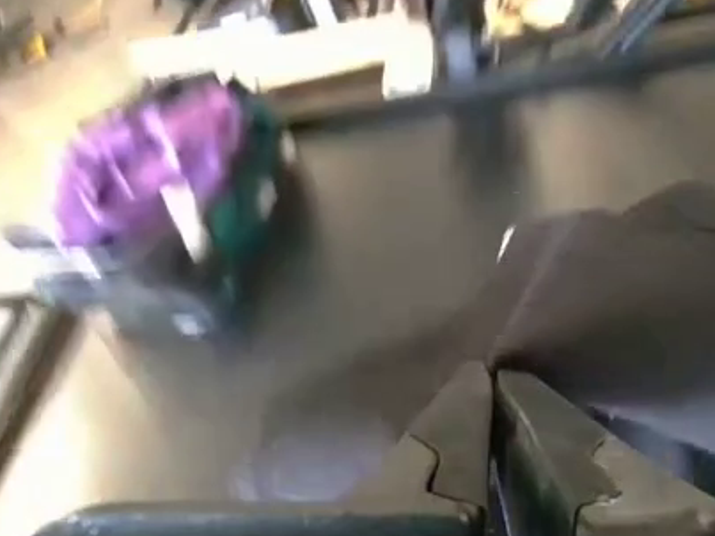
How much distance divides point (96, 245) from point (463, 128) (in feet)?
1.04

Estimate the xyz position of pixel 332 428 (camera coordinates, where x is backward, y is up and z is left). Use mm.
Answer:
(-384, -107, 16)

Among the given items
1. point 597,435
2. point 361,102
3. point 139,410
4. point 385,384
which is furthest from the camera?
point 361,102

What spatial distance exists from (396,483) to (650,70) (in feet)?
1.77

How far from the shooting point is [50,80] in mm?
3393

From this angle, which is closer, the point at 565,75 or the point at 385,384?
the point at 385,384

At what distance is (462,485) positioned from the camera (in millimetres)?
60

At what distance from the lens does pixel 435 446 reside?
7.0 cm

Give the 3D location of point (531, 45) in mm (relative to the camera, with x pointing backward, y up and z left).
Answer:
(-533, 211, -165)

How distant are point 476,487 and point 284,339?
395 mm

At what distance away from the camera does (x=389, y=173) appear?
1.727ft

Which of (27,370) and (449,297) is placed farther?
(27,370)

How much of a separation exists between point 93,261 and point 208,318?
0.303 feet

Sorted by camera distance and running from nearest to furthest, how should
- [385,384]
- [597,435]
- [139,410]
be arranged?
[597,435]
[385,384]
[139,410]

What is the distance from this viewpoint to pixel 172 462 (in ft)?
1.37

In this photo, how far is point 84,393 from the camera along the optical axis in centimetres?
49.3

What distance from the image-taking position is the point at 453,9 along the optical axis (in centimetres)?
49.0

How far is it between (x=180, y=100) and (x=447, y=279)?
30.2 cm

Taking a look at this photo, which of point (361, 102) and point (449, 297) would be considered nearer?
point (449, 297)

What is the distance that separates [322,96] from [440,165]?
0.18m

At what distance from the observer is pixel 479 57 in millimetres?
536

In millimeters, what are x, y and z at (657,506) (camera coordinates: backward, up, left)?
(-53, -24, -30)

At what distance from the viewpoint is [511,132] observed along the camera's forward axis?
0.50 m
